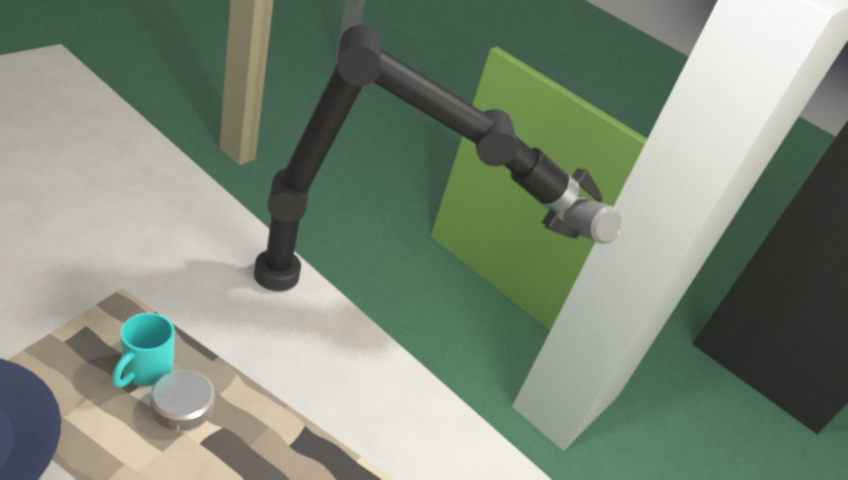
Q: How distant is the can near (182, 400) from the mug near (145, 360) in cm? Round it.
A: 8 cm.
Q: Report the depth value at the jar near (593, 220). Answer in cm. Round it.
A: 118 cm.
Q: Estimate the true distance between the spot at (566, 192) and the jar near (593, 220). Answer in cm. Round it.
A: 7 cm.
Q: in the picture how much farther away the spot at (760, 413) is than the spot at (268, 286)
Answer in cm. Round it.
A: 133 cm.
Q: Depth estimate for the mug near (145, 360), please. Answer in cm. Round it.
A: 104 cm.
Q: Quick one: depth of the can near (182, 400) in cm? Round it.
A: 103 cm.
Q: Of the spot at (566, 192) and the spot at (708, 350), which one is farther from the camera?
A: The spot at (708, 350).
